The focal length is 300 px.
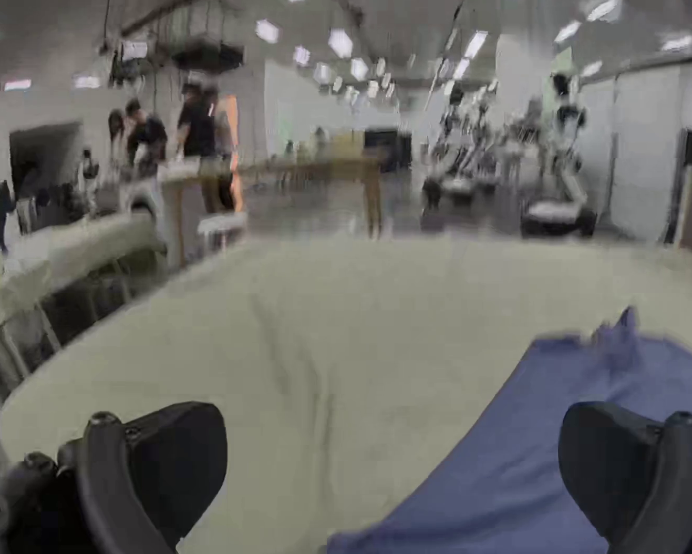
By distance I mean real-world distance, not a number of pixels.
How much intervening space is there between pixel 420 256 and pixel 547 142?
6.252 feet

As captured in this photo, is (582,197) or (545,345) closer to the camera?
(545,345)

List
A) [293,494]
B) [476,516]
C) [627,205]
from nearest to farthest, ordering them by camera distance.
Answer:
[476,516], [293,494], [627,205]

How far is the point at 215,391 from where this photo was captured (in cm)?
43.4

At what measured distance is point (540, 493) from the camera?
0.708 ft

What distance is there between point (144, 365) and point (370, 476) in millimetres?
466

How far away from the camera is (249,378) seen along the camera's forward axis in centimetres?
46.1

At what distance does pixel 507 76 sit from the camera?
167.06 inches

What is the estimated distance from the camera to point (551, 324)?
500 mm

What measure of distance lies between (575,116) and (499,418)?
2.547m

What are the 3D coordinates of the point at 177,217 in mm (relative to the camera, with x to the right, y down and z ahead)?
(-1415, -462, 2231)

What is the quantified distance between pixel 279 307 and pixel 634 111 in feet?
11.756

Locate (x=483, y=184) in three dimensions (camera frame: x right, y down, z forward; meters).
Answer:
(2.168, -1.490, 4.274)

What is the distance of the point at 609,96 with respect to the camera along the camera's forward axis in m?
2.020

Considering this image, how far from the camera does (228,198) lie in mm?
3100

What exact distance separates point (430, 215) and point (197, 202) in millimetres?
2611

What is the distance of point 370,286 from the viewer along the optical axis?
74.7 centimetres

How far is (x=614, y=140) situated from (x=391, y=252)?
3298 millimetres

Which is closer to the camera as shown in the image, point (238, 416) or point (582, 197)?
point (238, 416)

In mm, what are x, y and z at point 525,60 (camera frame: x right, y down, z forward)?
(3236, -4138, 3927)

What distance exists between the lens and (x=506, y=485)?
24.1 centimetres

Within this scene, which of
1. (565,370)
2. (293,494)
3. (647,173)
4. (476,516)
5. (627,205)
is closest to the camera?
(476,516)

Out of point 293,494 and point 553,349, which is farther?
point 553,349
